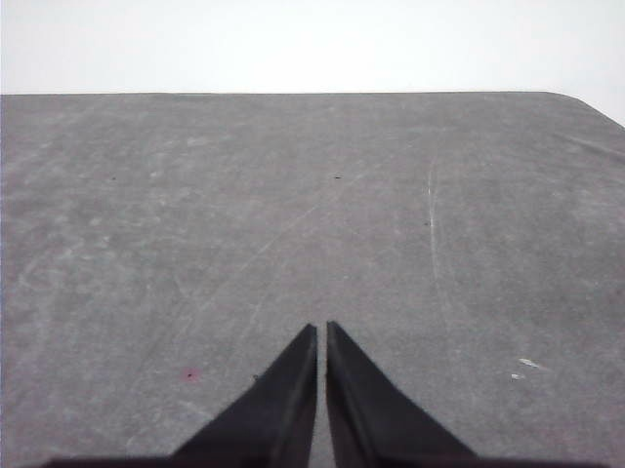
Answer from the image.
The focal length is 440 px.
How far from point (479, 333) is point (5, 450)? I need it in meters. A string stretched from point (5, 450) to point (479, 333) would measure 0.264 metres.
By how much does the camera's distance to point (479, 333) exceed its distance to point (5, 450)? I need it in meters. The difference in camera distance, point (479, 333) minus point (5, 450), is 0.066 metres.
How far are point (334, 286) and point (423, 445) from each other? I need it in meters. Taking depth into account, point (334, 286) and point (423, 445) are 0.244 metres apart.
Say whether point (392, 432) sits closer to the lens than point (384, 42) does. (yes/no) Yes.
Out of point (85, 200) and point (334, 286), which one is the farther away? Depth comparison of point (85, 200) and point (334, 286): the farther is point (85, 200).
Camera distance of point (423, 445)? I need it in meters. The depth at point (423, 445) is 0.069 metres.
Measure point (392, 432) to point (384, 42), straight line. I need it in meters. The actual distance between point (392, 432) and point (384, 42) is close to 0.665 metres.
